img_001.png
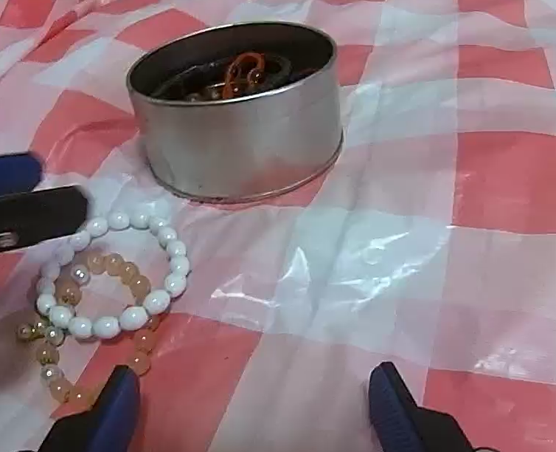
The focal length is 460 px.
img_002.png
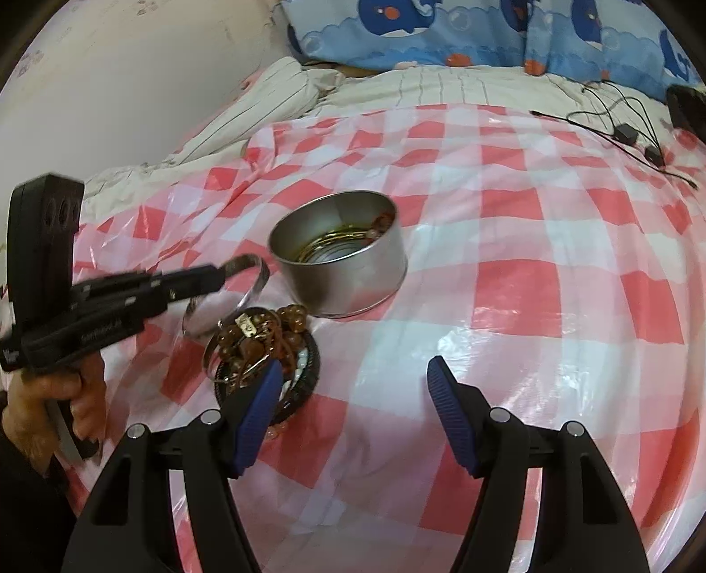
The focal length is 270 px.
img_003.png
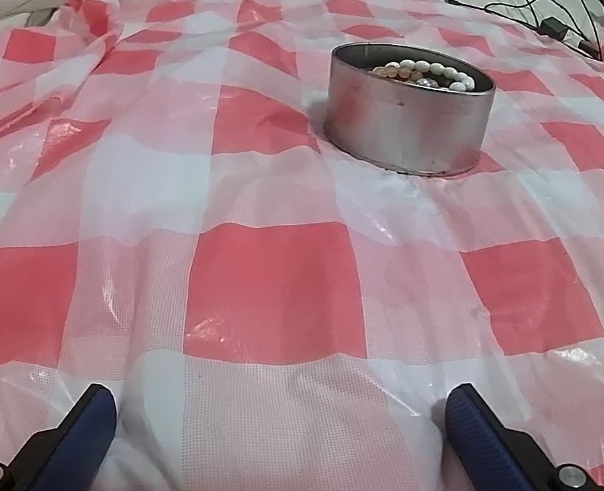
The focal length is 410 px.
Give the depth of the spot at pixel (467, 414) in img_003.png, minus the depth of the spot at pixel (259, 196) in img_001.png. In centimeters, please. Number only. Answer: -9.9
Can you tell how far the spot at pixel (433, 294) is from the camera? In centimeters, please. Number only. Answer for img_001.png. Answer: 14.2
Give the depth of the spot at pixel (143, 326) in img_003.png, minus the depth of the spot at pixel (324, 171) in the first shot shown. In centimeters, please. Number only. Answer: -7.9
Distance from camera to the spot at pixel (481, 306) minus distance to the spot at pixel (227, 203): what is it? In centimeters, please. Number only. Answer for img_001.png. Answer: -6.0
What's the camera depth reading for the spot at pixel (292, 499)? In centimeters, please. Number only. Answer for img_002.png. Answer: 11.0
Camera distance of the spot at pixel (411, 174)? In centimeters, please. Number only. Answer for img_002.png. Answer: 29.3
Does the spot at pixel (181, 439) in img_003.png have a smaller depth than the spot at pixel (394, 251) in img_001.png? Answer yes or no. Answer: yes
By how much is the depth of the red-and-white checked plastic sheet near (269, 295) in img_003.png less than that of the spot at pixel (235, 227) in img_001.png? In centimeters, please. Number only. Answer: 5.0
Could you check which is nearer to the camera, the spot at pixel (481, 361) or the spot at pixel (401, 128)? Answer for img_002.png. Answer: spot at pixel (481, 361)
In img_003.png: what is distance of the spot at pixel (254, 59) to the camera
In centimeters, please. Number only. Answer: 25.4
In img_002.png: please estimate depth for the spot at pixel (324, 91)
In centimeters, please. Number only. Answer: 74.2
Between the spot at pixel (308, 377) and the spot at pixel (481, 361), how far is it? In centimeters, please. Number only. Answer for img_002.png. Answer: 10.0
